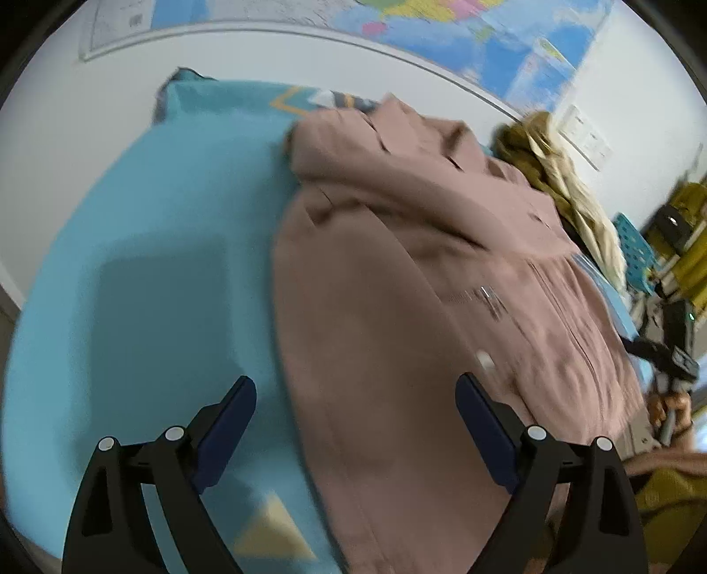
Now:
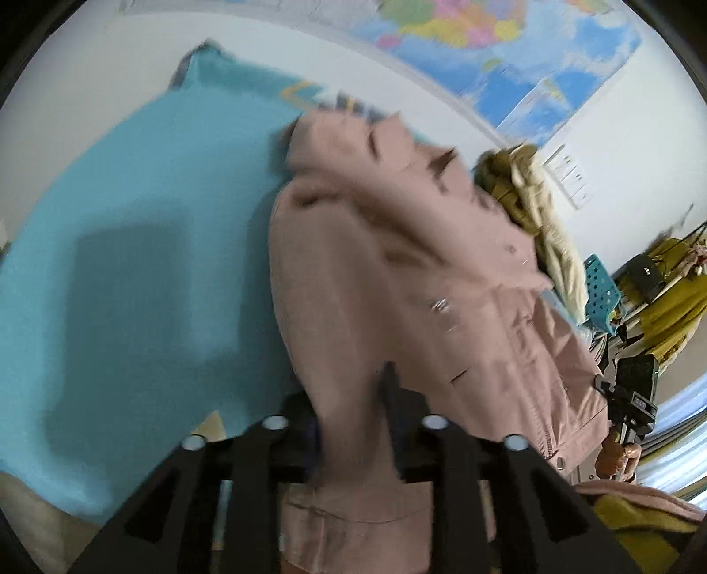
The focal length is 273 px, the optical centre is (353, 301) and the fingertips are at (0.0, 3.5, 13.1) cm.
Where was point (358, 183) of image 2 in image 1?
[371, 178]
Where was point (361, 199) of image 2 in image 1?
[378, 195]
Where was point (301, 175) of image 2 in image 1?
[310, 180]
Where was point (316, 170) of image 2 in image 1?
[324, 173]
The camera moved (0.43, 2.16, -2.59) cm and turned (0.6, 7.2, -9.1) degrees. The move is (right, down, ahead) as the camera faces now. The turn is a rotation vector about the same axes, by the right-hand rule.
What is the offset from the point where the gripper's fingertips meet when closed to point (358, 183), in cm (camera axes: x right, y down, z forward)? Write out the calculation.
Match in image 1: (371, 178)
Lens distortion: too large to triangulate
Depth ≈ 20.4 cm
Right of the camera ≈ 0.3 cm
Down from the camera ≈ -9.4 cm
From the fingertips = (right, down, depth) − fingertips = (0.3, -9.4, 20.4) − (0.0, 3.5, 13.1) = (0.3, -12.9, 7.3) cm
Would the fingertips close on that exact spot? no
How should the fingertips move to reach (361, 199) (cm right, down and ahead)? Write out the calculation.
Match in image 1: (378, 195)
Lens distortion: too large to triangulate
Depth ≈ 20.8 cm
Right of the camera ≈ 0.6 cm
Down from the camera ≈ -8.2 cm
From the fingertips = (right, down, depth) − fingertips = (0.6, -8.2, 20.8) − (0.0, 3.5, 13.1) = (0.6, -11.7, 7.7) cm
Would the fingertips close on that exact spot? no
